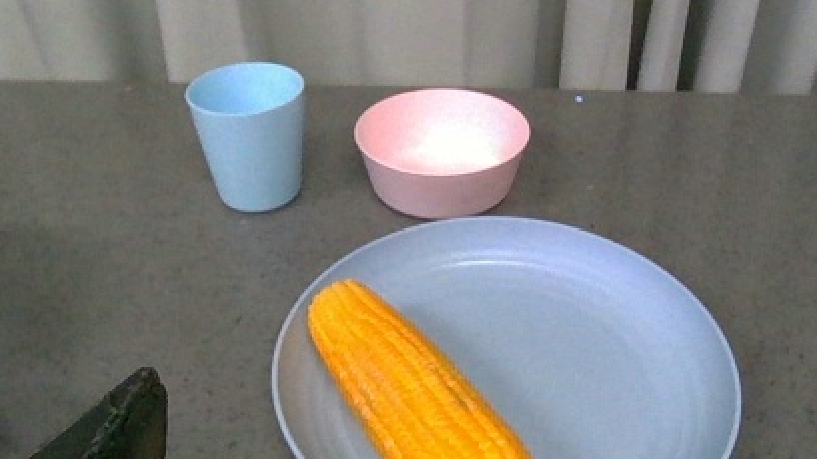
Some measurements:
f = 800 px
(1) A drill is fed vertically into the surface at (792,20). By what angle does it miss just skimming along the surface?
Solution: 5 degrees
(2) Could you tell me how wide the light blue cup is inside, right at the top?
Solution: 6.8 cm
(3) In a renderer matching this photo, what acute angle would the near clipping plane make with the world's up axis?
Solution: 35 degrees
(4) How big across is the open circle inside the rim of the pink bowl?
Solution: 10.9 cm
